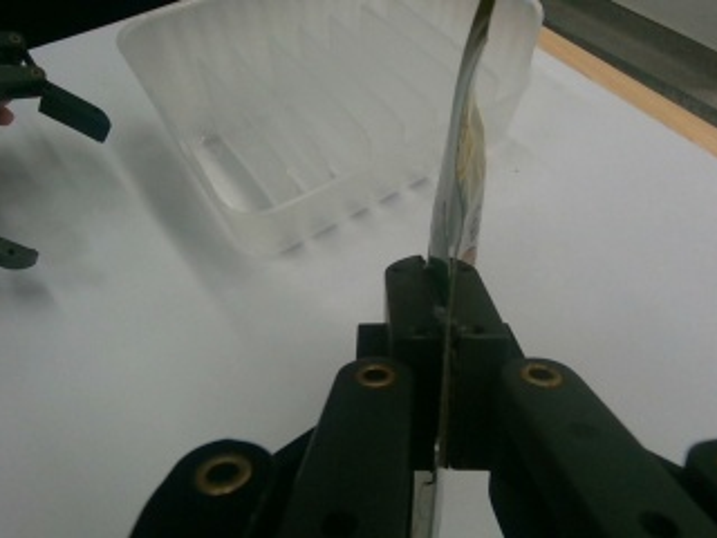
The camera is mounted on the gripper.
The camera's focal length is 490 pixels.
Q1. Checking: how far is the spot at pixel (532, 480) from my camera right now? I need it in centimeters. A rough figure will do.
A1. approximately 6 centimetres

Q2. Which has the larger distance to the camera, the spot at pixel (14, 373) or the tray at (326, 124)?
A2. the tray at (326, 124)

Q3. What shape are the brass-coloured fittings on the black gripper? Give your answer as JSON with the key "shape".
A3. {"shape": "round, ring-like"}

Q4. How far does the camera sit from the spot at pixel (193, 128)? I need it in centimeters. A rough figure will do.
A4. approximately 35 centimetres

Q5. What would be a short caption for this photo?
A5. Robot gripper holding a thin item near a plastic tray

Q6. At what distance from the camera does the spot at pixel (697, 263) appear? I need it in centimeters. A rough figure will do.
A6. approximately 29 centimetres

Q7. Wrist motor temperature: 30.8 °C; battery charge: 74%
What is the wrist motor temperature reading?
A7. The wrist motor temperature is 30.8 °C.

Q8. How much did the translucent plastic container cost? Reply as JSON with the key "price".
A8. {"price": "can't tell from the photo"}

